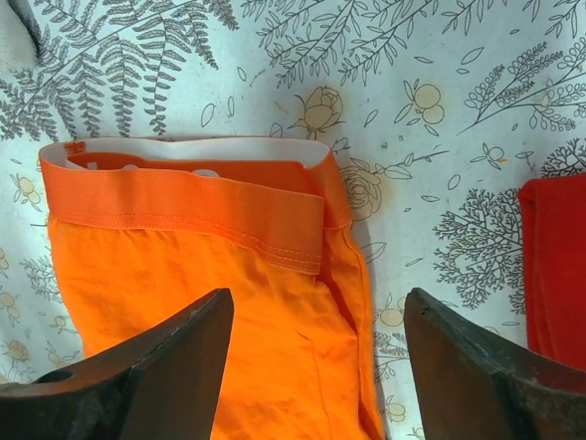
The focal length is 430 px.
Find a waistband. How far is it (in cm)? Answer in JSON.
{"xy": [125, 183], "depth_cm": 20.1}
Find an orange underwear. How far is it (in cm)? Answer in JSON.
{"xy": [166, 233], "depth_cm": 20.8}
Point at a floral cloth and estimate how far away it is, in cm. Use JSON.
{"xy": [465, 97], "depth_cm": 17.1}
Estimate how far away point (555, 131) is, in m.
0.167
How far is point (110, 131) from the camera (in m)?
0.219
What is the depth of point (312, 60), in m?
0.181
